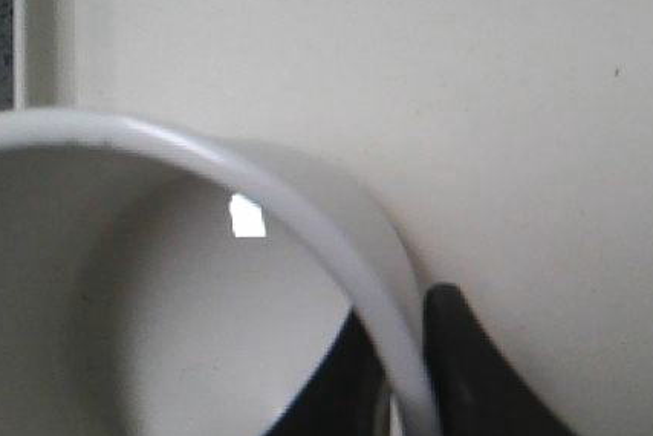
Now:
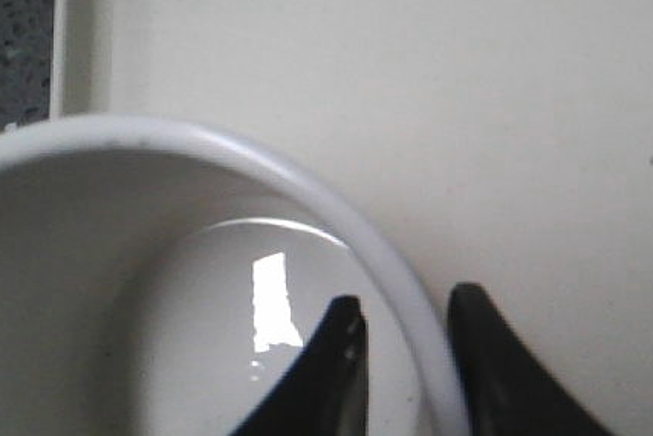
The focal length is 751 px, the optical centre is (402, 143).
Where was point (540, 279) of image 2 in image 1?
[483, 196]
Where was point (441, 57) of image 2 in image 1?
out of view
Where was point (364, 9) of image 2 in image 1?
out of view
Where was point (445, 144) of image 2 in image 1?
[385, 69]
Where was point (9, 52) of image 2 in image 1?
out of view
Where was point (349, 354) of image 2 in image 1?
on the gripper
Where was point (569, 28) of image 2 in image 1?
out of view
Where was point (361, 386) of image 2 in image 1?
on the gripper
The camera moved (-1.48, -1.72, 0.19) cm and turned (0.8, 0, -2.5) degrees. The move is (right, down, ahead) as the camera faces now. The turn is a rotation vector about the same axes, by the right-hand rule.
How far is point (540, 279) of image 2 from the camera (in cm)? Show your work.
Match in image 1: (483, 196)
Lens distortion: small
With the camera's turn undone = (483, 196) rotated by (-0.8, 0, 2.5) degrees = (480, 210)
Parallax in y = 210 - 279 = -69 px
Pixels from centre = 210 - 143 = 67 px
Depth = (focal length * move down - pixels from centre * move ahead) / parallax = (751 * (-1.72) - 67 * 0.19) / (-69) = (-1291.72 - 12.73) / (-69) = -1304.45 / (-69) = 18.9 cm
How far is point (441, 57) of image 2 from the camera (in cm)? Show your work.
Match in image 1: out of view, so can't triangulate
Depth by eye: about 20.0 cm
